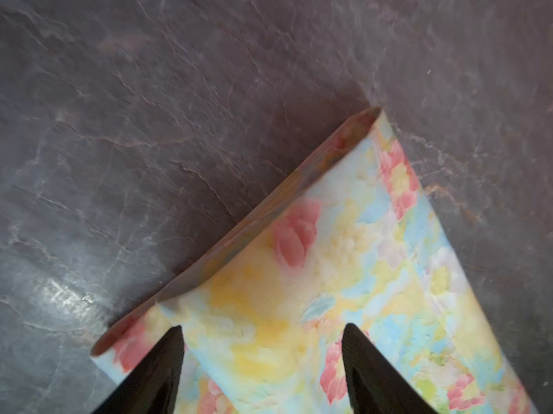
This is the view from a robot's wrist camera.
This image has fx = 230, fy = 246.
1. please estimate depth for the surface at (x=132, y=245)
No need to be exact.
0.12 m
2. If you stretched a string from the surface at (x=291, y=90) straight to the surface at (x=191, y=157), how long would it be? No need to be exact.
0.08 m
3. Where along the depth axis is the surface at (x=291, y=90), counting from the camera? No need to be exact.
0.15 m
